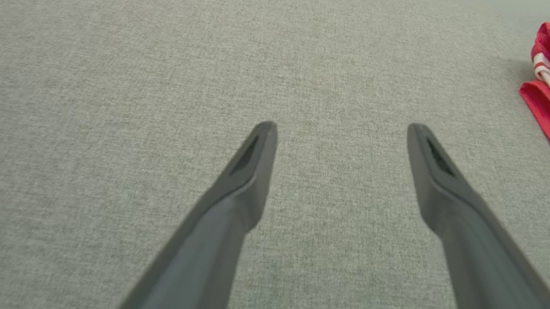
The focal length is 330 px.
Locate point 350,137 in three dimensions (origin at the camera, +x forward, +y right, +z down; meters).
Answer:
(0.197, 0.047, -0.010)

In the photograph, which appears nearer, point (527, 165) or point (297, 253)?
point (297, 253)

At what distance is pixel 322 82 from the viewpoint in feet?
0.73

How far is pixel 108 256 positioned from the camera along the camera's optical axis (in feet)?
0.52

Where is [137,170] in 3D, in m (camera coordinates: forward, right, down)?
(0.179, -0.068, 0.007)

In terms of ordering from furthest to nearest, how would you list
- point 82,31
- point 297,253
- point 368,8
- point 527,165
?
point 368,8 > point 82,31 > point 527,165 > point 297,253

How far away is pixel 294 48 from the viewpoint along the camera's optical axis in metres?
0.24

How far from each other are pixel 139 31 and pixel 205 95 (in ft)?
0.27

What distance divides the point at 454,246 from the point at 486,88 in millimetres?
225

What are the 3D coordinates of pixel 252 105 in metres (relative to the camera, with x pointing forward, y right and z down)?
(0.206, -0.013, -0.031)

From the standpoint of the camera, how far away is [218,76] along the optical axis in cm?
22.0

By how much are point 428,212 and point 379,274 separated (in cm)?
9.0

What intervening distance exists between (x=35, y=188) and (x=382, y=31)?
264 millimetres

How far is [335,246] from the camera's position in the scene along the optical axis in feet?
0.54

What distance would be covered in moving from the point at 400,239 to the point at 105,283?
135mm

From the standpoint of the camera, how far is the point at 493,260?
0.06m

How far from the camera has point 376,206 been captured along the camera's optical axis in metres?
0.17

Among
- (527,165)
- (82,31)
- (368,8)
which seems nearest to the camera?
(527,165)

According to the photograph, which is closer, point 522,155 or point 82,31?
point 522,155

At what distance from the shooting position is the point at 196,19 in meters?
0.26

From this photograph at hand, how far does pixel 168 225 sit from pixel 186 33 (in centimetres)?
14.7

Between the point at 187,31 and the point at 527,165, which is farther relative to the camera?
the point at 187,31

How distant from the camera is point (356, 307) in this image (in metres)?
0.15
